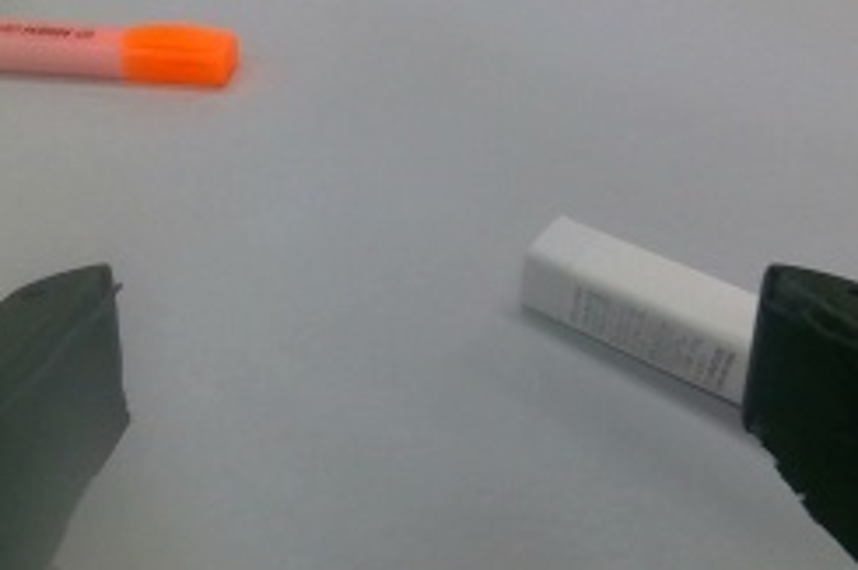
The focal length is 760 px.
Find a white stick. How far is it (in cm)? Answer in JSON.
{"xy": [646, 309], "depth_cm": 17.5}
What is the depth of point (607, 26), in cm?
32.7
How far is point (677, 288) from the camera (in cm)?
17.6
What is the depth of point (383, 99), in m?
0.28
